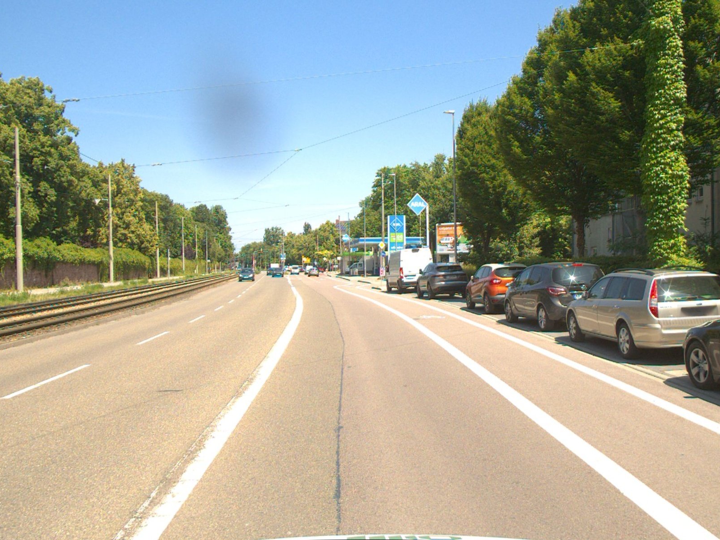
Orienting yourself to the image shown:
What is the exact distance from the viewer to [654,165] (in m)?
19.8

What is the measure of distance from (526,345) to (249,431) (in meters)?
9.20

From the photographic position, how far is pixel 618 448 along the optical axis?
6542 millimetres

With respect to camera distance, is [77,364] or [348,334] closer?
[77,364]

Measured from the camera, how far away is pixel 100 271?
232ft

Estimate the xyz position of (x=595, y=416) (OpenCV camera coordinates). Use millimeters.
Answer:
(2549, 1509, 7862)

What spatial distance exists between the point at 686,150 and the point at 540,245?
49.9 m

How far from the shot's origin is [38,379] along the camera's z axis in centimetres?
1029

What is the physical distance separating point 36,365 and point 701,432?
9.92 metres

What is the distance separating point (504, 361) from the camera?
1231 cm

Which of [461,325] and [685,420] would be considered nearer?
[685,420]

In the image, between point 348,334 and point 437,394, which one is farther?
point 348,334

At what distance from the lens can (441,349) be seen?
13812mm

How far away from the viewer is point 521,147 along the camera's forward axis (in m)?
28.4

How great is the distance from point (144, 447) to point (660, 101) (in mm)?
17899

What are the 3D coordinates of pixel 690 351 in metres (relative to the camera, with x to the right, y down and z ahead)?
(4.58, 1.08, 10.04)

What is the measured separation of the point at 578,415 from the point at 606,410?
0.57 meters

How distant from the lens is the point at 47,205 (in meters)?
61.8

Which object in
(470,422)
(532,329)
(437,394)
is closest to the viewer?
(470,422)

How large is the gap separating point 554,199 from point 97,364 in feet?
67.9

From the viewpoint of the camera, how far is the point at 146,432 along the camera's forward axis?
6.67 m

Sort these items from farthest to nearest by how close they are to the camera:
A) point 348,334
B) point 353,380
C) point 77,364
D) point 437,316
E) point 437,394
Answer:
point 437,316
point 348,334
point 77,364
point 353,380
point 437,394

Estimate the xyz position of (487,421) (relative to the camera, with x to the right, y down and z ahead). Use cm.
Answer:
(130, 147, 741)
